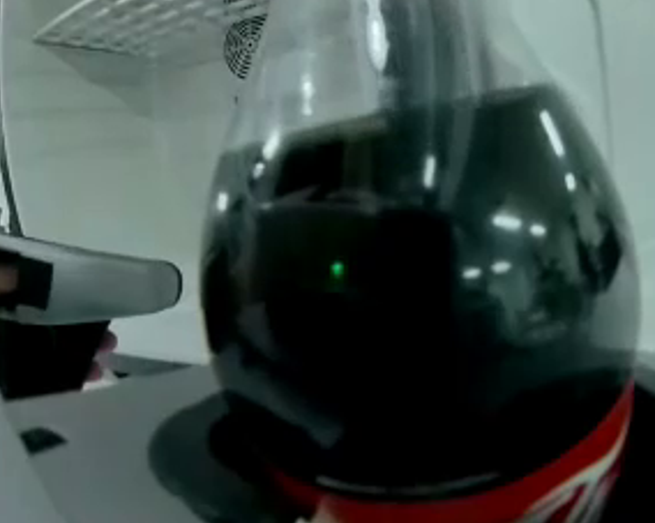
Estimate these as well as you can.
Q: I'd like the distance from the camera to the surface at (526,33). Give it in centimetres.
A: ~10.4 cm.
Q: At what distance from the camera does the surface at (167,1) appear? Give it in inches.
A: ~11.3 in.
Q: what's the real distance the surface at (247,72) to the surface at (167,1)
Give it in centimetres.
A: ~12.5 cm.
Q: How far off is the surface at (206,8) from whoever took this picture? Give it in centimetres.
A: ~32.1 cm.
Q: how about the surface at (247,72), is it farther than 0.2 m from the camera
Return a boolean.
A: True
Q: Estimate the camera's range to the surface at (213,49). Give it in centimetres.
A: ~40.5 cm.
